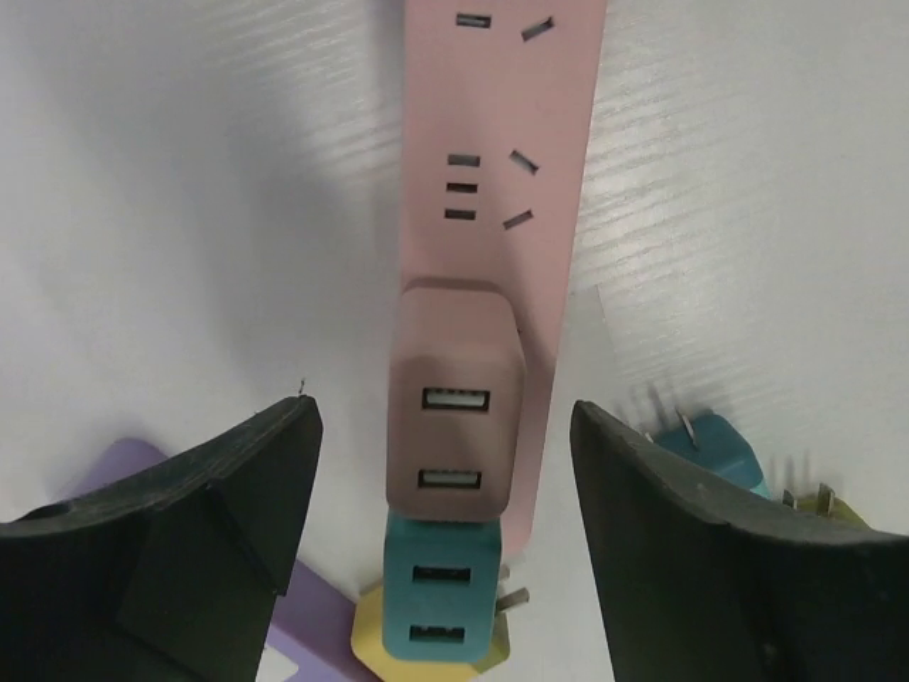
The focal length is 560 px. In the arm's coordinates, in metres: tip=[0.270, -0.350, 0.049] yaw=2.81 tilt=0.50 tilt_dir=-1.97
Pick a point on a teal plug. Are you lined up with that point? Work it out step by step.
Teal plug: pixel (441, 564)
Going straight down, the gripper lands at: (443, 406)
Error right in the image ≈ 0.000 m
Error up in the image ≈ -0.016 m
Image right, in the arm's axes = (cos(yaw), sin(yaw)) = (cos(2.81), sin(2.81)) = (-0.946, 0.326)
Image up, in the arm's axes = (-sin(yaw), cos(yaw)) = (-0.326, -0.946)
Move = error right × image right + error up × image up = 0.000 × (-0.946, 0.326) + (-0.016) × (-0.326, -0.946) = (0.005, 0.015) m
New position = tip + move = (0.270, -0.350) + (0.005, 0.015) = (0.275, -0.335) m
Distance to move = √(0.005² + 0.015²) = 0.016 m
Lined up (within 0.02 m)? 0.016 < 0.02, so yes
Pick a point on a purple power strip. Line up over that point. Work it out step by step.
Purple power strip: pixel (310, 628)
Going straight down, the gripper lands at: (443, 406)
Error right in the image ≈ -0.047 m
Error up in the image ≈ -0.092 m
Image right, in the arm's axes = (cos(yaw), sin(yaw)) = (cos(2.81), sin(2.81)) = (-0.946, 0.326)
Image up, in the arm's axes = (-sin(yaw), cos(yaw)) = (-0.326, -0.946)
Move = error right × image right + error up × image up = -0.047 × (-0.946, 0.326) + (-0.092) × (-0.326, -0.946) = (0.074, 0.072) m
New position = tip + move = (0.270, -0.350) + (0.074, 0.072) = (0.344, -0.278) m
Distance to move = √(0.074² + 0.072²) = 0.103 m
Lined up before moving (within 0.02 m)? 0.103 ≥ 0.02, so no
